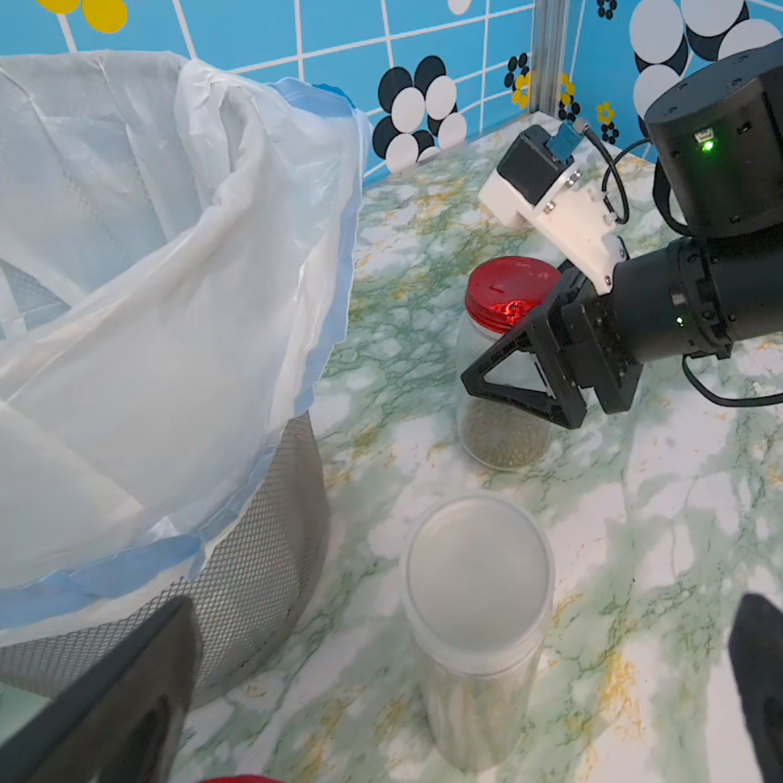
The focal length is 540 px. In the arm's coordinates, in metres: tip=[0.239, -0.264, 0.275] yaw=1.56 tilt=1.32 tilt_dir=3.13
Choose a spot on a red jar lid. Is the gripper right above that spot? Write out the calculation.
Red jar lid: pixel (511, 288)
Spot straight below the gripper: below the picture
Gap right in the picture ≈ 0.036 m
Gap up in the picture ≈ 0.232 m
Picture right, in the arm's axes = (cos(yaw), sin(yaw)) = (cos(1.56), sin(1.56)) = (0.011, 1.000)
Picture up, in the arm's axes = (-sin(yaw), cos(yaw)) = (-1.000, 0.011)
Move = gap right × picture right + gap up × picture up = 0.036 × (0.011, 1.000) + 0.232 × (-1.000, 0.011) = (-0.232, 0.039) m
New position = tip + move = (0.239, -0.264) + (-0.232, 0.039) = (0.007, -0.225) m
Length of the move = √((-0.232)² + 0.039²) = 0.235 m
Lined up (within 0.02 m)? 0.235 ≥ 0.02, so no
